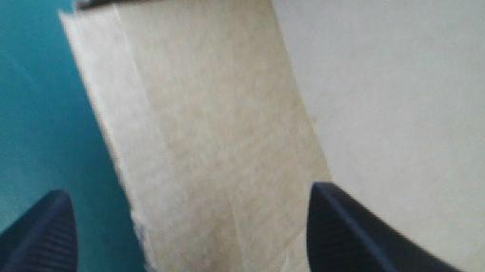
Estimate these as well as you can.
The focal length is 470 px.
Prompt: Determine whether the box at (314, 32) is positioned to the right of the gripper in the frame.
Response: yep

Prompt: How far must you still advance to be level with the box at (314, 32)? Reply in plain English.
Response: Moving straight along its axis, the tool tip reaches the level of the box at (314, 32) after 0.133 m.

